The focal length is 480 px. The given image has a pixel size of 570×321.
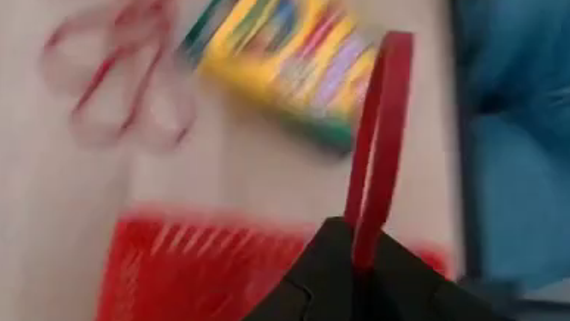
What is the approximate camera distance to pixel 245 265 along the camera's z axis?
245 millimetres

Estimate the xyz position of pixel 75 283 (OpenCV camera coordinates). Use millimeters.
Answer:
(-98, 58, 228)

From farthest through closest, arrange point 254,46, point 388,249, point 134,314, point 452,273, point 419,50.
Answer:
point 419,50 > point 452,273 > point 254,46 > point 134,314 > point 388,249

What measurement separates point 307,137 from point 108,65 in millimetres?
112

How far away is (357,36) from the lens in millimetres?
269

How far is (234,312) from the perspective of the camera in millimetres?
242

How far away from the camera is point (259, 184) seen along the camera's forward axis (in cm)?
26.4

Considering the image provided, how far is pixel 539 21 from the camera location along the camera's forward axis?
1.895 feet

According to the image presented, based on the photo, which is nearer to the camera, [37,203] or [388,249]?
[388,249]

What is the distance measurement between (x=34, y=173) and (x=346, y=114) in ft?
0.52

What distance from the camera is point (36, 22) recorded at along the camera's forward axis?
246mm

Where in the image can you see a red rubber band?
(377, 114)

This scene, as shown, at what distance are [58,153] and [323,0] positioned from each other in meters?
0.16

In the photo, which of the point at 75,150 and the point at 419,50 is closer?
the point at 75,150

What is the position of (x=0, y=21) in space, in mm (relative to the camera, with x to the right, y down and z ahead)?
(-140, -69, 241)

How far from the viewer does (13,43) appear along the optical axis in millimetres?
241

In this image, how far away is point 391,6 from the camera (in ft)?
1.03

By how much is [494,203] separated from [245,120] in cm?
38.5
